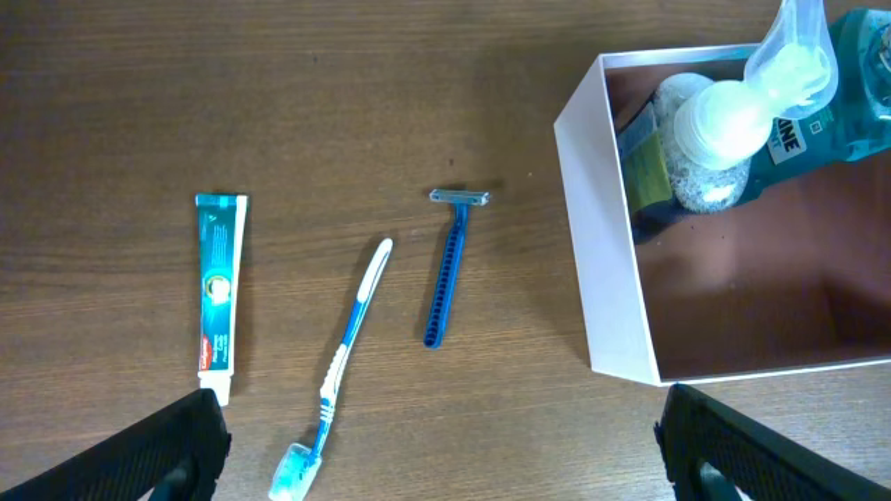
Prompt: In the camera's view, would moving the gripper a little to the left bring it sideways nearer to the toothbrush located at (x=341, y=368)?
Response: yes

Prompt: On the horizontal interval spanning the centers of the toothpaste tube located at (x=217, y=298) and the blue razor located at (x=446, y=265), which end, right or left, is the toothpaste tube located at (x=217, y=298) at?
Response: left

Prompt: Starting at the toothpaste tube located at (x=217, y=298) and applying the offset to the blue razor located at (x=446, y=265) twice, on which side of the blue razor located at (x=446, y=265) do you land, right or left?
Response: right

